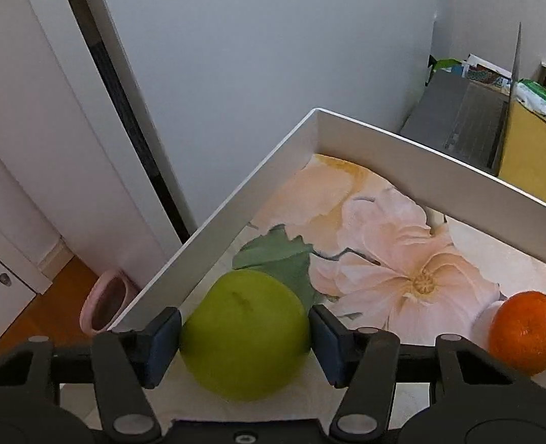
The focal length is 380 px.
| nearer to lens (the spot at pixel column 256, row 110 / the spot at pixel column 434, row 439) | The spot at pixel column 434, row 439 |
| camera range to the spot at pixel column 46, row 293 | 1.078 m |
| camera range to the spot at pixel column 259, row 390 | 0.123 m |
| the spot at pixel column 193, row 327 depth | 0.125 m |
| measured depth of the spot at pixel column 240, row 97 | 0.275 m |
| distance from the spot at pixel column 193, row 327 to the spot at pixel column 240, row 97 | 0.198 m |
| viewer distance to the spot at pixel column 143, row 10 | 0.170 m |
